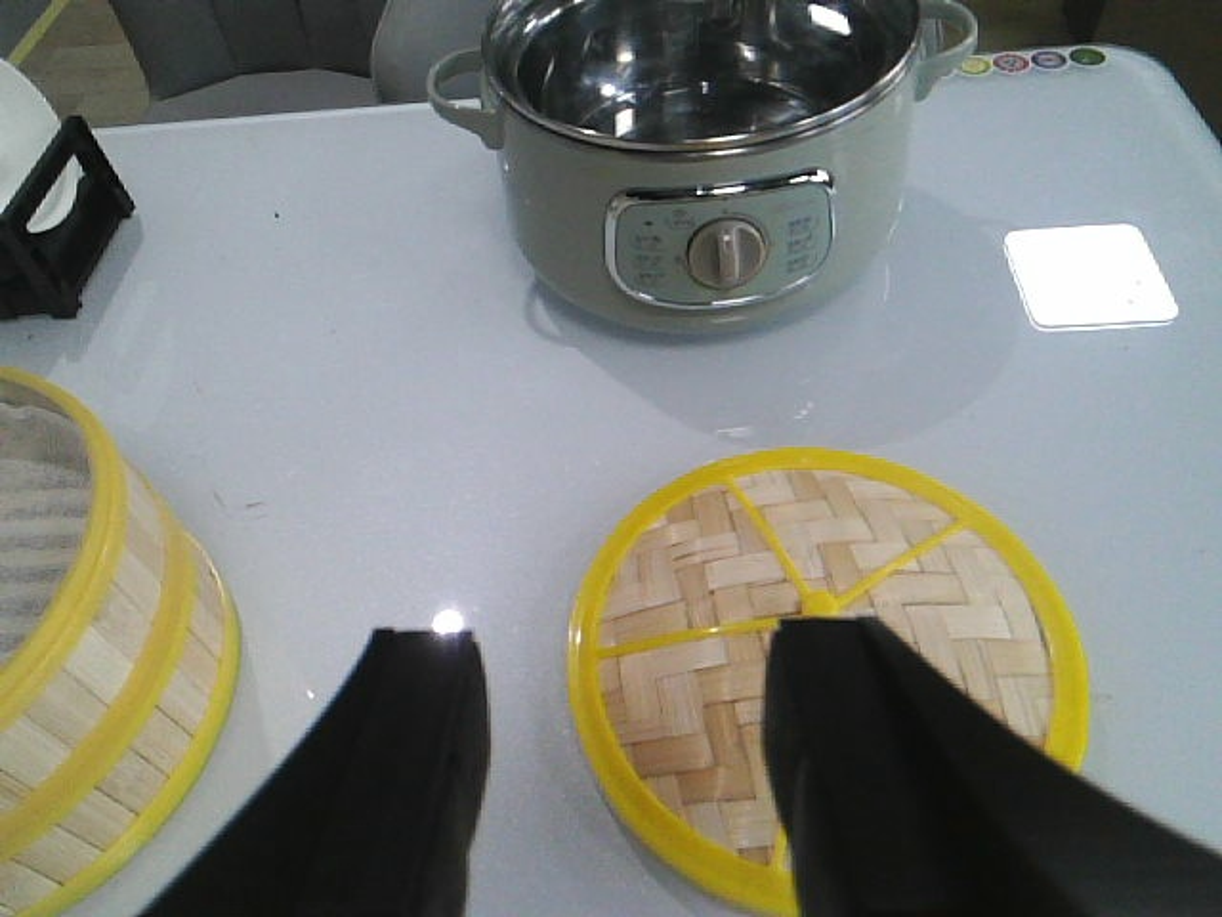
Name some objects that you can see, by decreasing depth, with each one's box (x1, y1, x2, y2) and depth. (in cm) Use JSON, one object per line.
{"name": "gray chair", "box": [111, 0, 386, 122], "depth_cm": 138.7}
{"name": "black dish rack", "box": [0, 117, 134, 319], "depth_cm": 60.7}
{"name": "woven bamboo basket", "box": [569, 449, 1086, 915], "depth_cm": 41.8}
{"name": "woven bamboo basket", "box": [0, 369, 239, 917], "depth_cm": 36.1}

